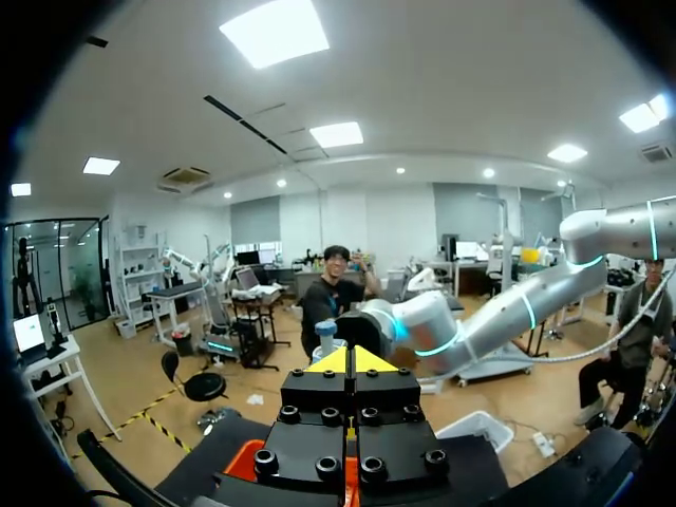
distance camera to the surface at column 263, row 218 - 17.8 feet
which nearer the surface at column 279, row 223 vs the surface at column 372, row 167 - the surface at column 372, row 167
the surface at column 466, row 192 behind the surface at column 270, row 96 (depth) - 9.9 feet
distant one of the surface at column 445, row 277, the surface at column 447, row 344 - the surface at column 445, row 277
